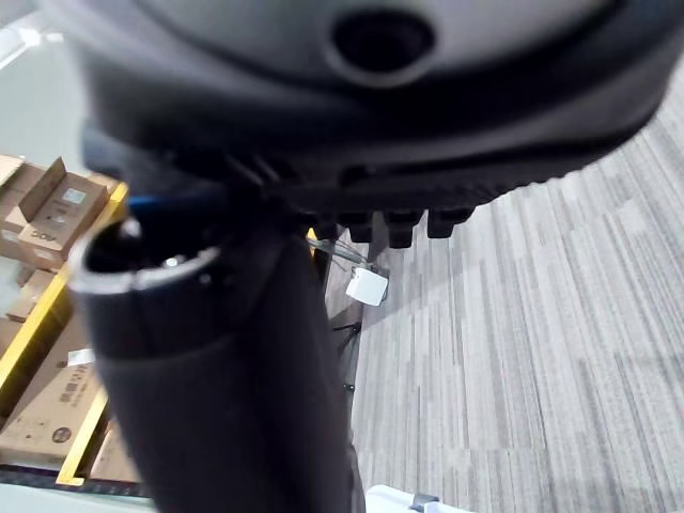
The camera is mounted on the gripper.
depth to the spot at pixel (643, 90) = 0.053 m
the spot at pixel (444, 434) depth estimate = 0.965 m
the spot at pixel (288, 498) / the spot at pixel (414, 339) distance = 1.187 m
